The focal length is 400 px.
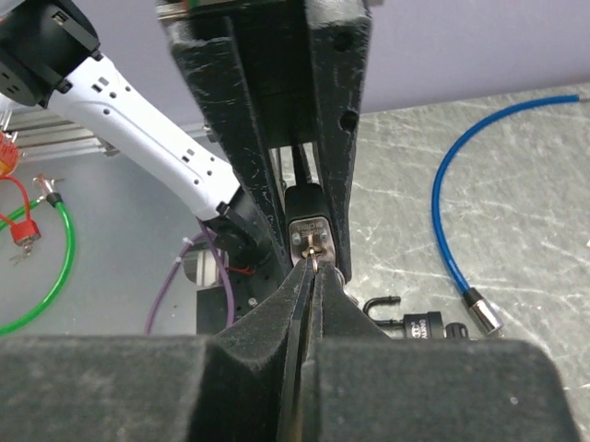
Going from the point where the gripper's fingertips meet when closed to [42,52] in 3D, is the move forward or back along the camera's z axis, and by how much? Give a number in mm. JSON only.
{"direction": "forward", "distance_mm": 217}

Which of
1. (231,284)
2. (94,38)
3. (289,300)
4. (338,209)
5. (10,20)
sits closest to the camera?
(289,300)

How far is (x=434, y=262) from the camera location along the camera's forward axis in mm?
556

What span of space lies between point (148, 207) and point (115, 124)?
0.288 metres

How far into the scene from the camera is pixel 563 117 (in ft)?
2.181

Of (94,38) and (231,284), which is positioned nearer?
(94,38)

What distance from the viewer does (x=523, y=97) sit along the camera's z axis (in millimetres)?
704

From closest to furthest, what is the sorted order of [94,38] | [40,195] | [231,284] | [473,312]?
[94,38], [473,312], [231,284], [40,195]

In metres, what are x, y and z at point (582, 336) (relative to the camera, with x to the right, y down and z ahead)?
(0.364, 0.147, 0.473)

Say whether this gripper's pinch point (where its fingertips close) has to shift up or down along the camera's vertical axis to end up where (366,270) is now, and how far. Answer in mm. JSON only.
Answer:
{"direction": "down", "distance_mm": 52}

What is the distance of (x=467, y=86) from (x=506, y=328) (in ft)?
1.538

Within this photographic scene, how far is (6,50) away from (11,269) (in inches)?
16.34

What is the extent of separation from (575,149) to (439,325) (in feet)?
1.338

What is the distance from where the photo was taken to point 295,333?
0.083 metres

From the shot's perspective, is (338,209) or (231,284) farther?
(231,284)

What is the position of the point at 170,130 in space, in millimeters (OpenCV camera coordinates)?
(-132, -97, 438)

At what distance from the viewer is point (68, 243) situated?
64.7 cm

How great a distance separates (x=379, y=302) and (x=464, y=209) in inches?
8.00

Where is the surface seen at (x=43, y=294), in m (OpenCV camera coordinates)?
(-0.365, 0.107, 0.615)

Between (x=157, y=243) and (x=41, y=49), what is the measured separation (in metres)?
0.328

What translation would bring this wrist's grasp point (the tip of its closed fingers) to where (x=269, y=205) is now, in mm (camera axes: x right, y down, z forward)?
(-18, -25, 24)

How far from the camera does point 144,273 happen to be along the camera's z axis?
61.1cm

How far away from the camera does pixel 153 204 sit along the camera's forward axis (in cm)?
68.0

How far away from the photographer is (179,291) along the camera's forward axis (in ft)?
1.922

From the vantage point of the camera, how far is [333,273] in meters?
0.126

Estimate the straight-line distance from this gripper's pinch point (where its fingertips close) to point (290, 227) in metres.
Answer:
0.020

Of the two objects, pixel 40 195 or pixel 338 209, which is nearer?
pixel 338 209
